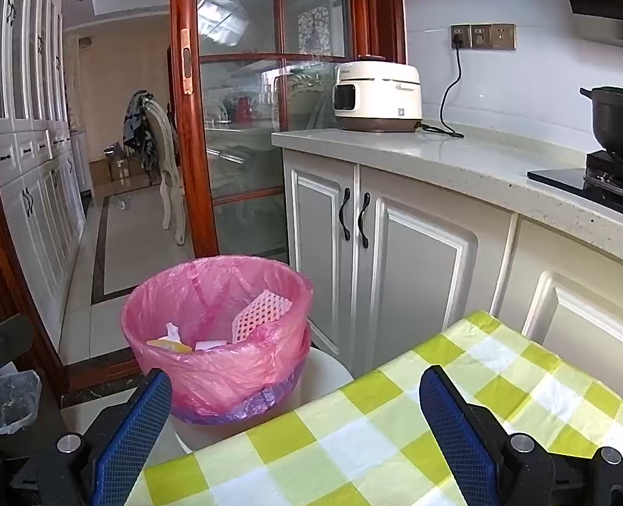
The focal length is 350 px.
### how far the spot at pixel (x=360, y=11) from the spot at pixel (x=111, y=219)
Give it in m. No need to be exact. Tell me briefly.
Roughly 3.0 meters.

### Range to the spot at pixel (x=112, y=319) in m? No need to be exact. Answer in a sentence.
I'd say 1.5 meters.

### Check whether the spot at pixel (x=280, y=194) lies at a greater depth than the spot at pixel (x=196, y=7). Write 1 for yes and 0 for no.
1

